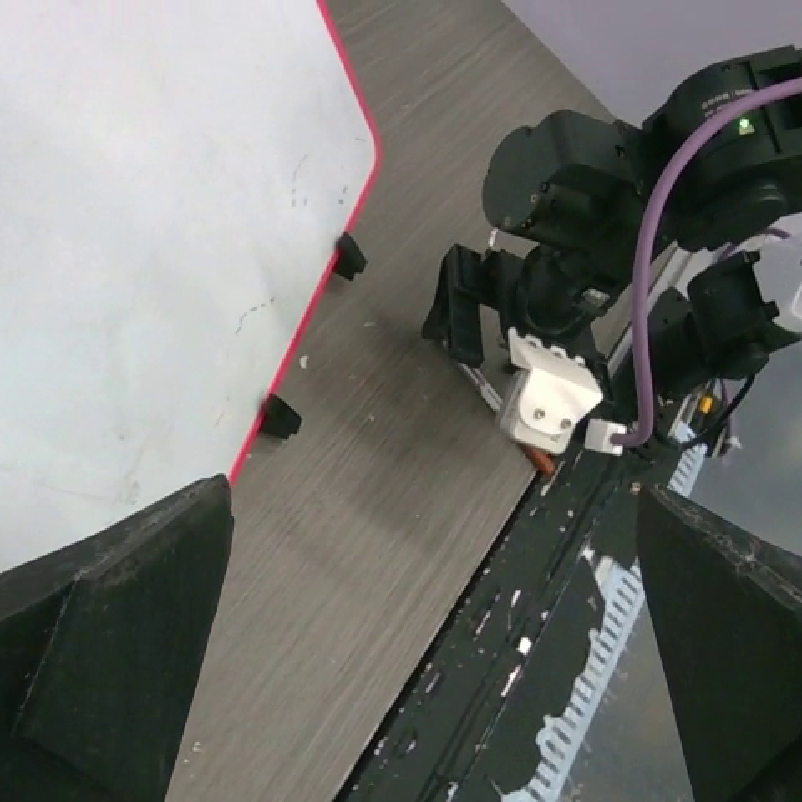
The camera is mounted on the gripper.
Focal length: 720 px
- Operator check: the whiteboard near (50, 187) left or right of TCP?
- left
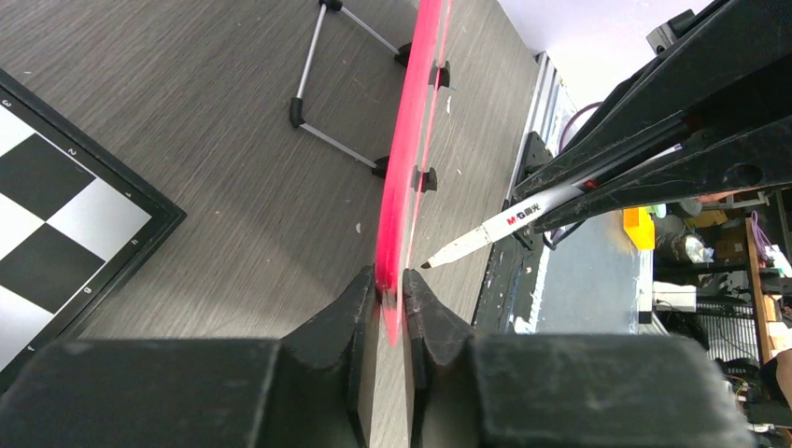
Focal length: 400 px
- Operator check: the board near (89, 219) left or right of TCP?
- left
